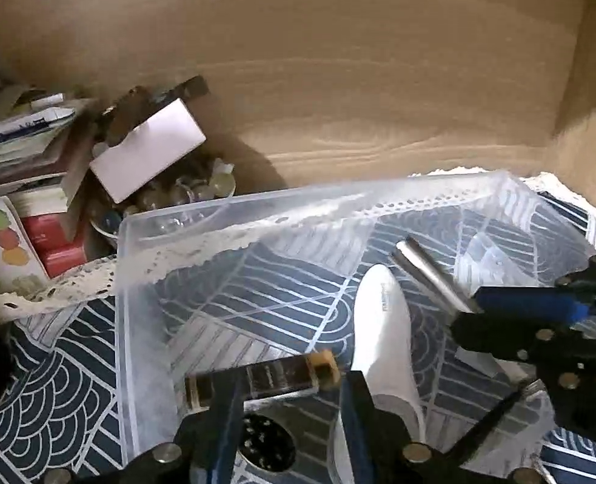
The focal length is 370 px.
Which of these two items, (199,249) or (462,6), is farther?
(462,6)

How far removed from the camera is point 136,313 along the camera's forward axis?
0.135 meters

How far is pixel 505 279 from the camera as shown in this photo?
0.252 metres

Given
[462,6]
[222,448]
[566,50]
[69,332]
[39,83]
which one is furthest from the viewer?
[566,50]

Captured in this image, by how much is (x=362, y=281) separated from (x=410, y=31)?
0.749 ft

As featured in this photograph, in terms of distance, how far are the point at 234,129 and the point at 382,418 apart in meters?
0.265

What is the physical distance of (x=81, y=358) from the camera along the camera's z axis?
17.6 centimetres

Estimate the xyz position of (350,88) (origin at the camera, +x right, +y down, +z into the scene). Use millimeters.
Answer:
(45, -135, 305)

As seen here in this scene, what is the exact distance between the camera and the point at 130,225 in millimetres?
169

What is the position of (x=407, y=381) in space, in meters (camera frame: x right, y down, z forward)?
(0.048, 0.060, 0.150)

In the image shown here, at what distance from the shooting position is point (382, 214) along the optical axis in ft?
0.984

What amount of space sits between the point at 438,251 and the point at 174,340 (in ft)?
0.663

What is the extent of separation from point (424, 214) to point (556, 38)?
29.1cm

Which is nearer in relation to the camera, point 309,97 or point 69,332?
point 69,332

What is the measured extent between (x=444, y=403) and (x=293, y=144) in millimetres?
242

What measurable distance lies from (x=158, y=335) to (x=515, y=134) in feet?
1.410

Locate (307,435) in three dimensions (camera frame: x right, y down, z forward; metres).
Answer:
(0.005, 0.091, 0.159)

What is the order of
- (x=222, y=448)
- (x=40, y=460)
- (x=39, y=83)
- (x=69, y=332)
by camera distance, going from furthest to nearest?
(x=39, y=83) → (x=69, y=332) → (x=40, y=460) → (x=222, y=448)

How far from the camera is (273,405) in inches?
6.65

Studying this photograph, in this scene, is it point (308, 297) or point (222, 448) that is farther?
point (308, 297)

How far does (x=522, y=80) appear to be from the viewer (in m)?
0.336

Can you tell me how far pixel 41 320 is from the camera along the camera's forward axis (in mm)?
191

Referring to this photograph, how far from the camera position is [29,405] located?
152mm
